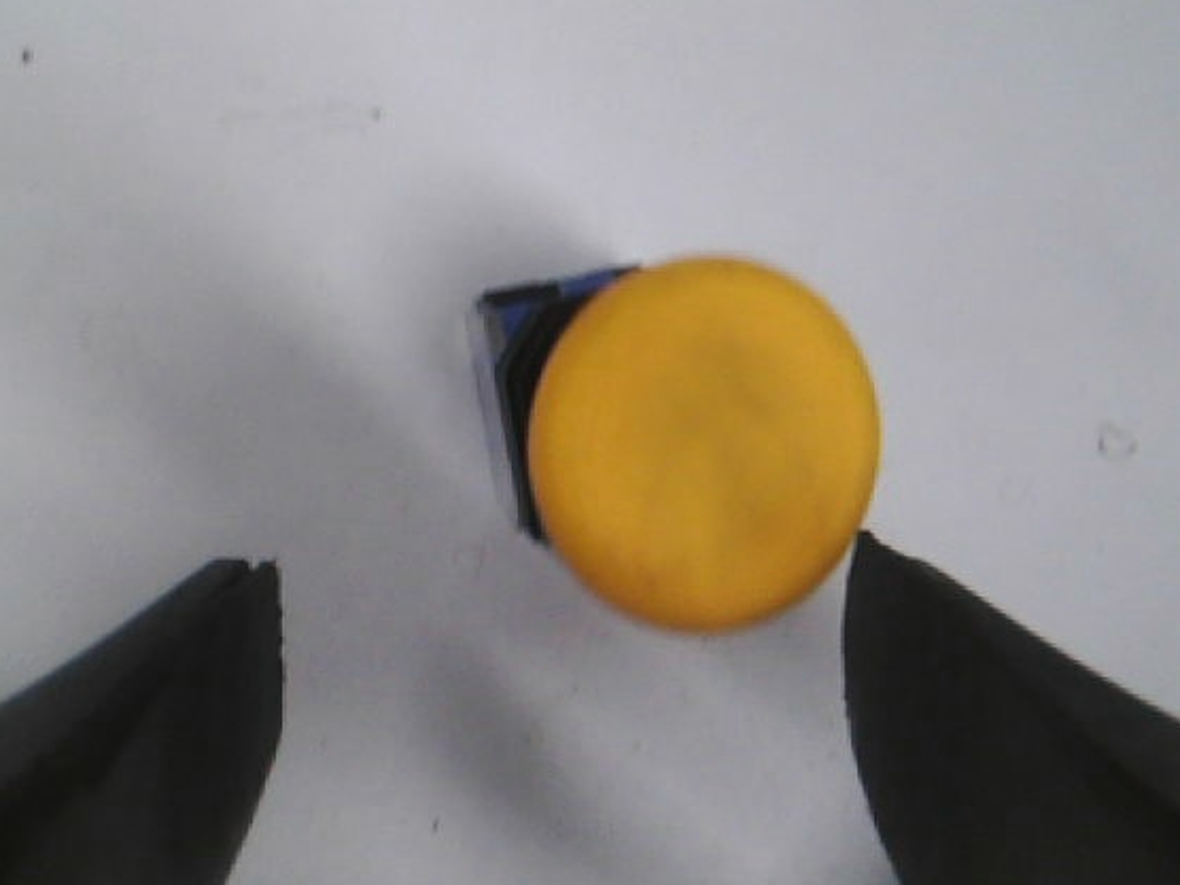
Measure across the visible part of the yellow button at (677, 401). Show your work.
Actual span ≈ 3.9 cm
Edges: (655, 266), (715, 630)
Span in the image = √((715 − 655)² + (630 − 266)²) = 369 px
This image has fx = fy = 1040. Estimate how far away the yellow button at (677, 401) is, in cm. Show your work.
Distance = focal length × actual span ÷ span in the image = 1040 × 3.9 ÷ 369 = 11.0 cm
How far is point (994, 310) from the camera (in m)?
0.198
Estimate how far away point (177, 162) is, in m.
0.164
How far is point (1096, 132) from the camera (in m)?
0.201
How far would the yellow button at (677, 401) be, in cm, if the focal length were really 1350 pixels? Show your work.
Distance = focal length × actual span ÷ span in the image = 1350 × 3.9 ÷ 369 = 14.3 cm
